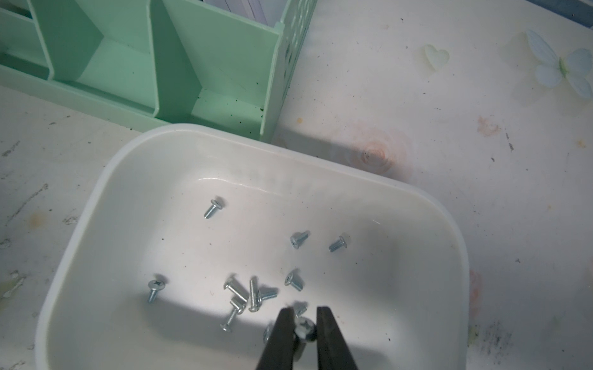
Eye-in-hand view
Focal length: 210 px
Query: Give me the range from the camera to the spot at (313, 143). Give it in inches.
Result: 9.1 in.
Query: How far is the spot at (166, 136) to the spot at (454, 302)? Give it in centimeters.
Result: 23.2 cm.
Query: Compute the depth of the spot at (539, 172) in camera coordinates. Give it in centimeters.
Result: 25.6 cm.
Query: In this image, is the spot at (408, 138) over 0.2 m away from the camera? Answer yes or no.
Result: Yes.
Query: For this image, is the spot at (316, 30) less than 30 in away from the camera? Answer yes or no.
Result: Yes.
